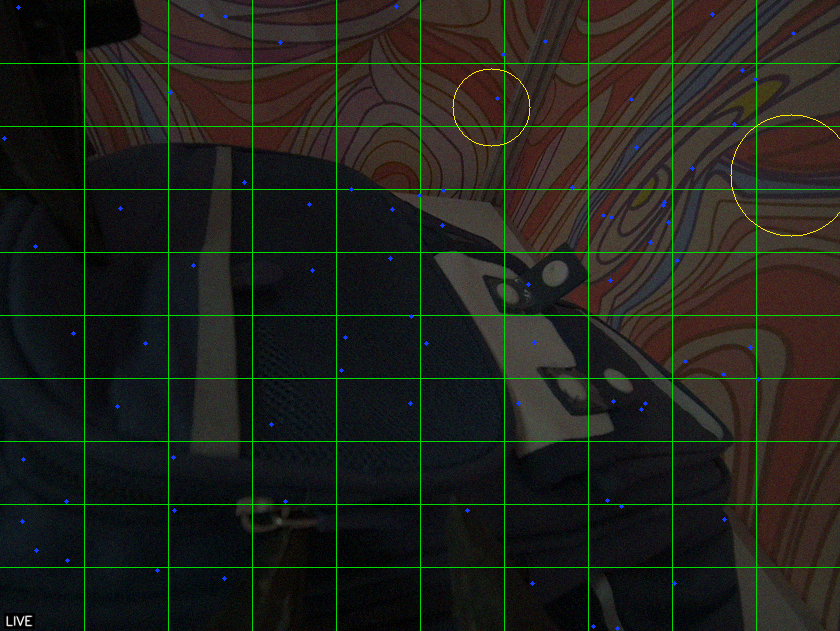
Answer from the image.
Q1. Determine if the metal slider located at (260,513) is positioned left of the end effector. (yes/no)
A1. Yes.

